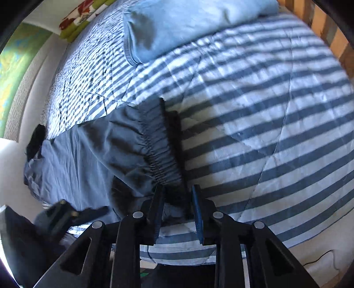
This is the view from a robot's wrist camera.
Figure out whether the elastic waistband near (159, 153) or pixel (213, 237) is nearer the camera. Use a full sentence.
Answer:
Out of pixel (213, 237) and the elastic waistband near (159, 153), closest to the camera is pixel (213, 237).
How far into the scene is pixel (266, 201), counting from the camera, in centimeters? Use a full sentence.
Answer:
The camera sees pixel (266, 201) at a depth of 11.2 cm.
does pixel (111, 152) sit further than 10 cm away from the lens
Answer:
yes
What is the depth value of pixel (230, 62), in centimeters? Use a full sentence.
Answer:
Along the camera's viewing axis, pixel (230, 62) is 13.3 cm out.
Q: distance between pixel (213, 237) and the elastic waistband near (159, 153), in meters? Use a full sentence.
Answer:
In the real scene, pixel (213, 237) and the elastic waistband near (159, 153) are separated by 0.091 m, point to point.
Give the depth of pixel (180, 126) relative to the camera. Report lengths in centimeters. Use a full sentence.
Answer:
Measured from the camera, pixel (180, 126) is 15.7 cm away.
